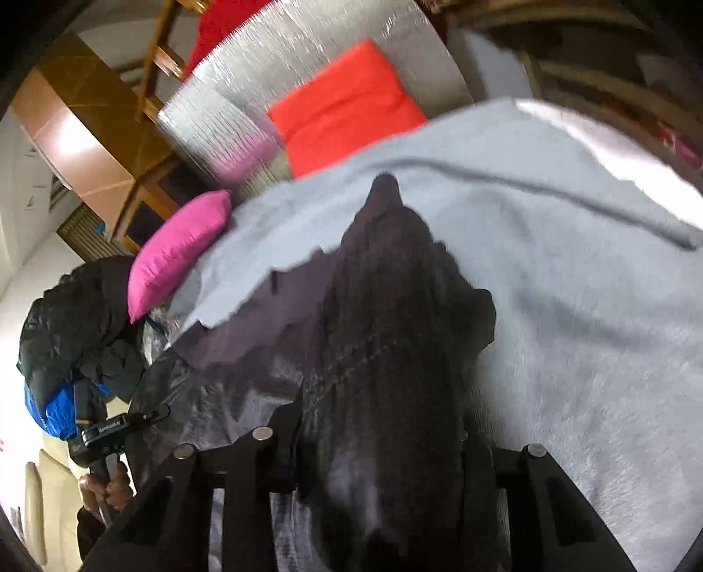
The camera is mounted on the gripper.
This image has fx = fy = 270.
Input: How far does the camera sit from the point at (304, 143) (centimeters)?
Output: 64.4
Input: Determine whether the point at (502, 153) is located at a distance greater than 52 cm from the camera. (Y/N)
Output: N
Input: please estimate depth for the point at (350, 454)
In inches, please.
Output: 2.6
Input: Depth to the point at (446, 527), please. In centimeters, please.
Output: 4.6
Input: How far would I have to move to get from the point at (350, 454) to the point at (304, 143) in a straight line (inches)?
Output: 30.7
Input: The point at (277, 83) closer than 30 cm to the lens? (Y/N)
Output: N
